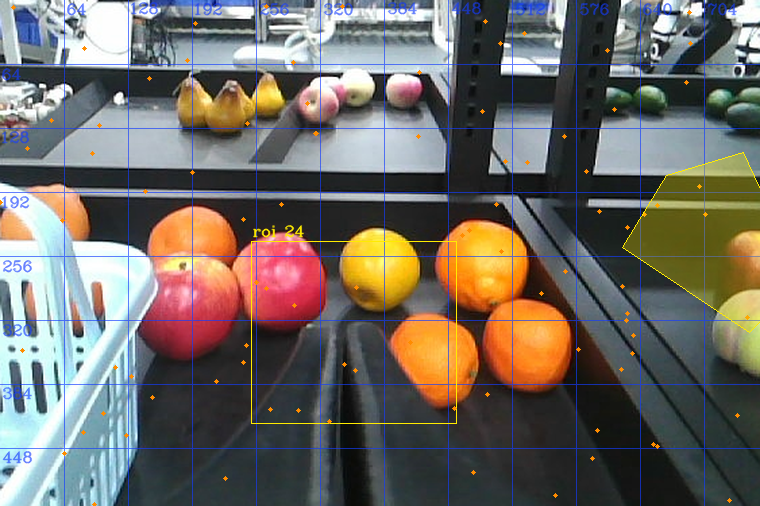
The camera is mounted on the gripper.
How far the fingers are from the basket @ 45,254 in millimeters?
Around 245mm
